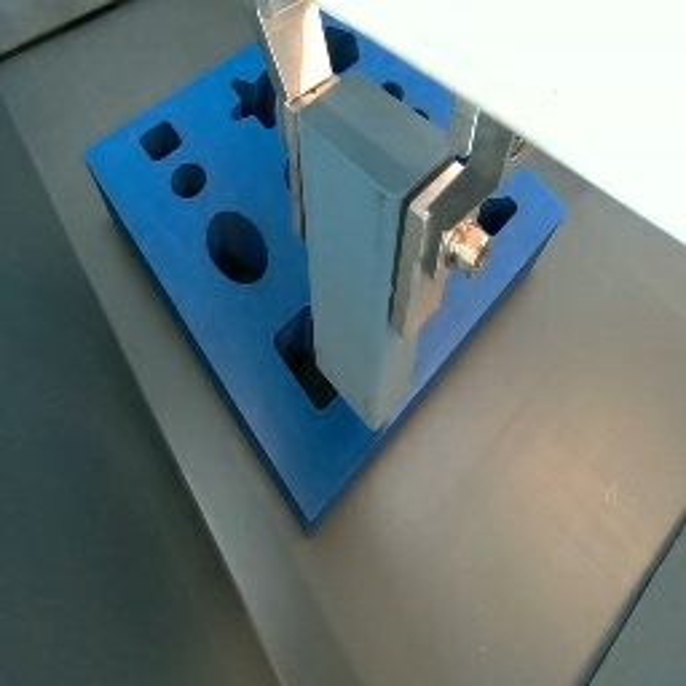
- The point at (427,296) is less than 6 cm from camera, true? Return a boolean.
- False
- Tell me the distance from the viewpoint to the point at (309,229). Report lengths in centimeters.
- It's 14.4 cm away.
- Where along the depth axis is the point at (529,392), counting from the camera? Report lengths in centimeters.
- It's roughly 28.9 cm from the lens.
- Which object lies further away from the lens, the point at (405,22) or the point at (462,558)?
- The point at (462,558), it's more distant.
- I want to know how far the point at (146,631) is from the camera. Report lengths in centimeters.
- The camera is 16.0 cm from the point at (146,631).
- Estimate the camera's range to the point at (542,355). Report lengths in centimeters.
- 30.0 cm, roughly.
